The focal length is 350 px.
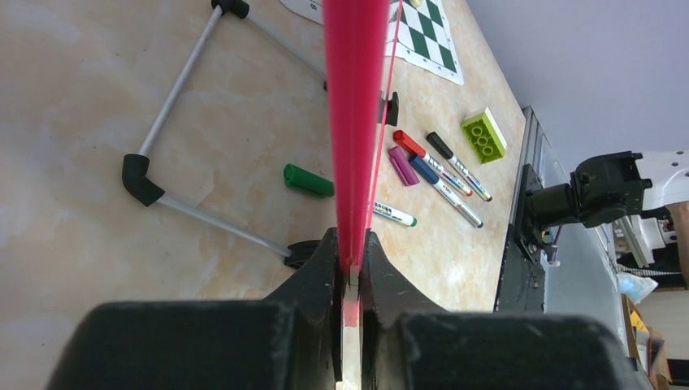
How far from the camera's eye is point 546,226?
543 mm

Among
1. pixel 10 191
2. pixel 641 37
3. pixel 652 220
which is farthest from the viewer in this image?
pixel 652 220

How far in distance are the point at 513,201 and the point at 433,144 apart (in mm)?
228

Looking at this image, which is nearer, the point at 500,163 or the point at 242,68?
the point at 242,68

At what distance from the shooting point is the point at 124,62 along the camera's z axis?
0.18 m

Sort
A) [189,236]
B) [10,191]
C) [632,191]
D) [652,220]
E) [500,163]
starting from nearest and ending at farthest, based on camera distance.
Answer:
[10,191]
[189,236]
[632,191]
[500,163]
[652,220]

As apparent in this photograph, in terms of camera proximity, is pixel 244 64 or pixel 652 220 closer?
pixel 244 64

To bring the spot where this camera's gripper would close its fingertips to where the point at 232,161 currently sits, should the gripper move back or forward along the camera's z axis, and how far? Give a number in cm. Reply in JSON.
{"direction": "forward", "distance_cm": 6.3}

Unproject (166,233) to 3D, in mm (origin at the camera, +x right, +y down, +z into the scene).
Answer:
(-92, 19, 175)

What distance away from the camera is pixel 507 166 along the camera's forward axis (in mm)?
567

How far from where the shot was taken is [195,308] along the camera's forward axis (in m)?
0.04

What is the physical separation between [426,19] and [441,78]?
92 millimetres

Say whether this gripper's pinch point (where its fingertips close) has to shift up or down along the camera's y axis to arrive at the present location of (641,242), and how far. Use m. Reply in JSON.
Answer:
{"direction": "down", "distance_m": 0.159}

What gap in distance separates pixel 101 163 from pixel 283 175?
10.3cm

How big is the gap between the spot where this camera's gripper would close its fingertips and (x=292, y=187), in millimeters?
100

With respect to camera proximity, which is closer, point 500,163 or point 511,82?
point 500,163

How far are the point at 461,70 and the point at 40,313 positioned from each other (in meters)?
0.55

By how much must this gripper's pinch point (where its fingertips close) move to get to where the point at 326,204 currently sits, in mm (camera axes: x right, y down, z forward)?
(-18, -13, 109)

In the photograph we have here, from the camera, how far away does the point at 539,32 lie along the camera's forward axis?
68.2 centimetres

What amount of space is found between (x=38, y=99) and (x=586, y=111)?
876mm

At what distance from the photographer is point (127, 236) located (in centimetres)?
16.2

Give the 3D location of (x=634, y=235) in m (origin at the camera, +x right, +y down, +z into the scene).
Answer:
(1.053, 0.148, 1.286)

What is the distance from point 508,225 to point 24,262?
1.674 feet

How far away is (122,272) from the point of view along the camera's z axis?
157 mm

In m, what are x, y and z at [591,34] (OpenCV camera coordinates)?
(0.453, -0.301, 0.651)

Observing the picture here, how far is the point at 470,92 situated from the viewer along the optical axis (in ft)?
1.75

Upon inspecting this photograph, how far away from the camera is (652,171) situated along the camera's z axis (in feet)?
1.46
